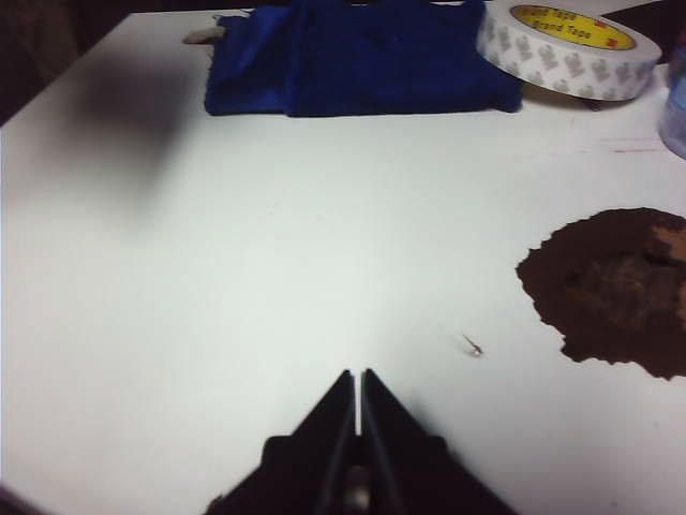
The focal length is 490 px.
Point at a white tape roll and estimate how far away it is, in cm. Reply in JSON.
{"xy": [568, 45], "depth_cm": 28.8}
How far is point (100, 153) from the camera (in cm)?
28.4
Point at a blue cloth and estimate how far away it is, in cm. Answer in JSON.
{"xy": [359, 56], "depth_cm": 33.4}
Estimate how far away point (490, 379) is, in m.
0.171
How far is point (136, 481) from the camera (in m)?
0.147
